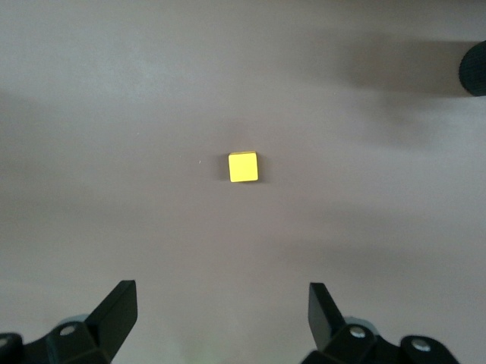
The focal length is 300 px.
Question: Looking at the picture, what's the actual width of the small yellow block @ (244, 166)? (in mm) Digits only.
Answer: 51

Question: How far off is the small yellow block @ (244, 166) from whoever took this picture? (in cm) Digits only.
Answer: 54.9

